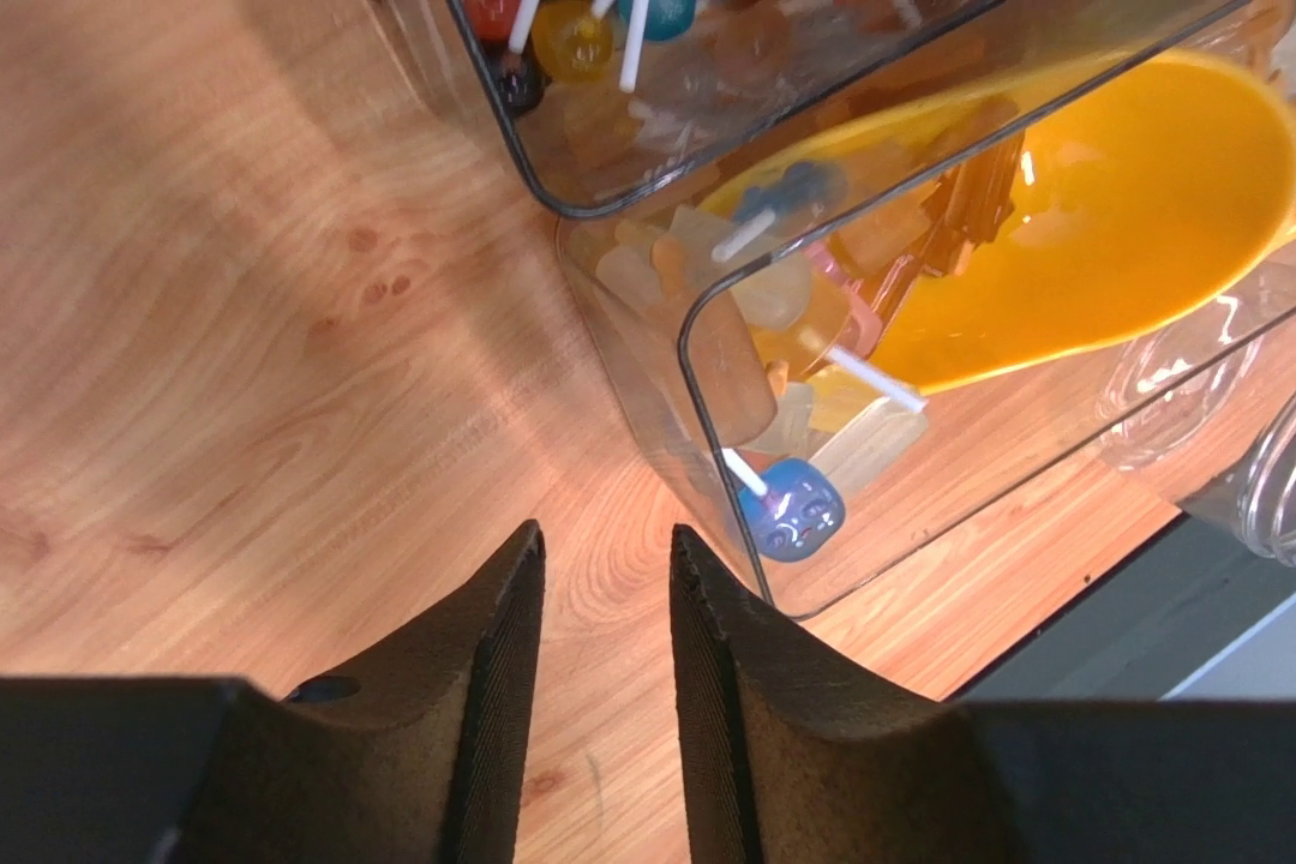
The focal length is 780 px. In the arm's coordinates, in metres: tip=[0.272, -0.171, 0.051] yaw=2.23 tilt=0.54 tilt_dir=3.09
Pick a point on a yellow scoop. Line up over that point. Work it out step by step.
Yellow scoop: pixel (1182, 172)
Going straight down, the gripper lands at: (540, 439)
Gap right in the image ≈ 0.120 m
Gap up in the image ≈ 0.062 m
Image right, in the arm's axes = (cos(yaw), sin(yaw)) = (cos(2.23), sin(2.23)) = (-0.612, 0.790)
Image up, in the arm's axes = (-sin(yaw), cos(yaw)) = (-0.790, -0.612)
Move = gap right × image right + gap up × image up = 0.120 × (-0.612, 0.790) + 0.062 × (-0.790, -0.612) = (-0.122, 0.057) m
Goal = tip + move = (0.272, -0.171) + (-0.122, 0.057) = (0.150, -0.114) m
Distance to move = √((-0.122)² + 0.057²) = 0.135 m
Lined up to begin with (within 0.02 m)? 0.135 ≥ 0.02, so no
